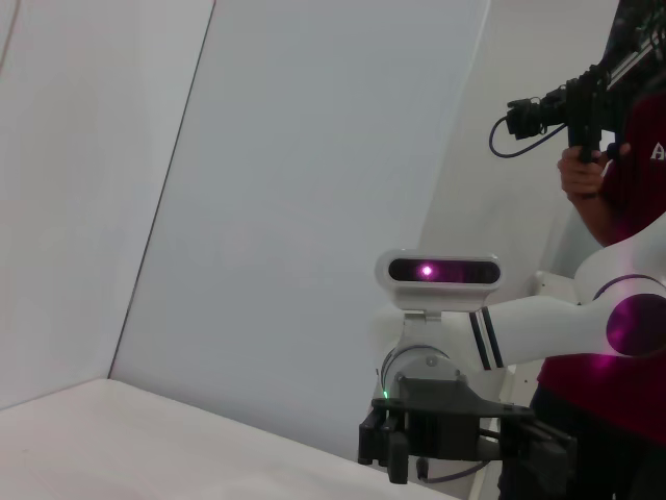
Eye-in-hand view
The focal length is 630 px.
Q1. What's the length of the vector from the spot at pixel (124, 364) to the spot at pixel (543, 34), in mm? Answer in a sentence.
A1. A string stretched from the spot at pixel (124, 364) to the spot at pixel (543, 34) would measure 1670 mm.

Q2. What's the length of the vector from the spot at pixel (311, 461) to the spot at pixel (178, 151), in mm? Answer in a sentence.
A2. A string stretched from the spot at pixel (311, 461) to the spot at pixel (178, 151) would measure 491 mm.

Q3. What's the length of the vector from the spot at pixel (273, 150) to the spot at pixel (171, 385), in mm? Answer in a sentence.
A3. A string stretched from the spot at pixel (273, 150) to the spot at pixel (171, 385) would measure 387 mm.

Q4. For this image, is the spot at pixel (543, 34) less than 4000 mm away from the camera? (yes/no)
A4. Yes.

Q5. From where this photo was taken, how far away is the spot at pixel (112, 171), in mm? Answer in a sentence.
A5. From the viewpoint of this photo, the spot at pixel (112, 171) is 814 mm away.

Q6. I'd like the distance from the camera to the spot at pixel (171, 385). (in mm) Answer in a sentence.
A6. From the lens, the spot at pixel (171, 385) is about 963 mm away.

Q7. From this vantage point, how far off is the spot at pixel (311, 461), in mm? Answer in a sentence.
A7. The spot at pixel (311, 461) sits 863 mm from the camera.

